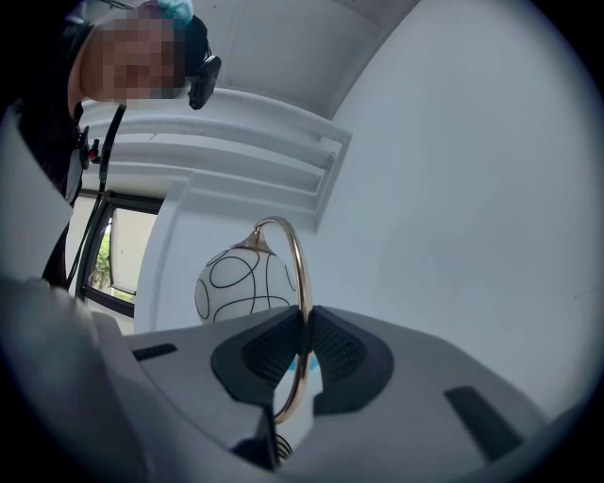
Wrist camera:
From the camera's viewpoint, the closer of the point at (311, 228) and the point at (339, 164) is the point at (339, 164).
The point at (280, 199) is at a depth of 0.975 meters.
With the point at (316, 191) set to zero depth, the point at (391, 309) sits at -0.710 meters.
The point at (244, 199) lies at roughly 0.880 meters from the camera.
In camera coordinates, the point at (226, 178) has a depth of 0.876 meters.
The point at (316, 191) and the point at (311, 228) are 0.317 meters apart.
